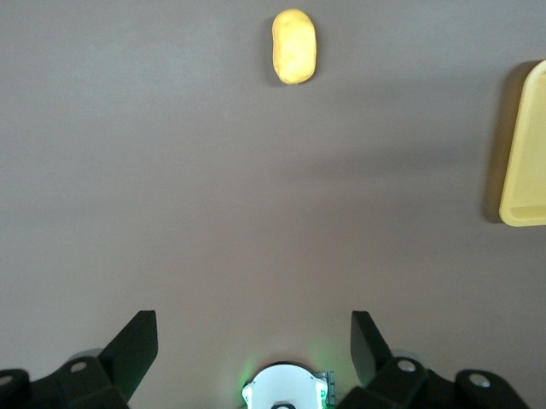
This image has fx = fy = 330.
The distance from the camera to the spot at pixel (316, 141) is 0.517 m.
Of the spot at pixel (95, 63) and the spot at pixel (525, 335), the more remote from the camera is the spot at pixel (525, 335).
The spot at pixel (23, 153) appears at a camera distance of 0.532 m.
The segment joining the spot at pixel (95, 63) and the spot at pixel (525, 335) has a length of 0.899 m.
